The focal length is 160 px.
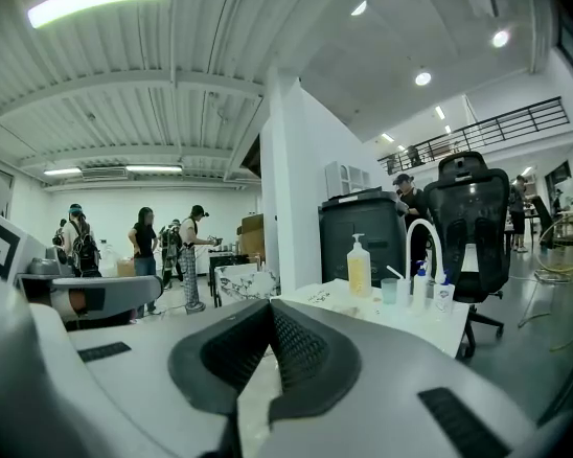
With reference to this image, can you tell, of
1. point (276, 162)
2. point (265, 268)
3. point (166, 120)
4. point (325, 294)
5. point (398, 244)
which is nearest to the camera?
point (325, 294)

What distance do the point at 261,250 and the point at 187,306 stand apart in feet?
4.44

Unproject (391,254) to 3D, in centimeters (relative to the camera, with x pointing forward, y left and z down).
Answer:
(87.1, -63.8, 15.9)

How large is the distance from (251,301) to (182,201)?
4.54 metres

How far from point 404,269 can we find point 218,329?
3.797 feet

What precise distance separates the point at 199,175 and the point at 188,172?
31.7cm

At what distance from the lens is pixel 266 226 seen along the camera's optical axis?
2039mm

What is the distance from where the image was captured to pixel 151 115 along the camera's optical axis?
5.100ft

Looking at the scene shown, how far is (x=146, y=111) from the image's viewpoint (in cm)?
144.7

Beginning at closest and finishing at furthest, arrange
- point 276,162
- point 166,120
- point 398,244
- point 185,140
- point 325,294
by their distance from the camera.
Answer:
point 325,294, point 398,244, point 276,162, point 166,120, point 185,140

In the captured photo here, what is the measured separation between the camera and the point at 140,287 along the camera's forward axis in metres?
0.10

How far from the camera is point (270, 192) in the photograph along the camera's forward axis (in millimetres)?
2020

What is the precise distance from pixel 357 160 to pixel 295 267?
3.05 m

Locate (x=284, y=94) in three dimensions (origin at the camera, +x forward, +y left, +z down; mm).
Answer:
(1108, -6, -1160)

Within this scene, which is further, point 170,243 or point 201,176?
point 201,176

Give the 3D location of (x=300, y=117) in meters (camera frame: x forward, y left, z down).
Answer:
(1.162, -0.133, -0.939)

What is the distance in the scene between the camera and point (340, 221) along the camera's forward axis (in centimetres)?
109.3

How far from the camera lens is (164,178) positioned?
3385mm

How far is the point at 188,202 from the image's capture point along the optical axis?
3.71 metres

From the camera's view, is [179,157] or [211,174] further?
[211,174]

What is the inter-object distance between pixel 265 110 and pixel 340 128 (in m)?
2.12

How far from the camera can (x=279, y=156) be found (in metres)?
1.16

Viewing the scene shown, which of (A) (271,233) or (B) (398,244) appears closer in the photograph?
(B) (398,244)
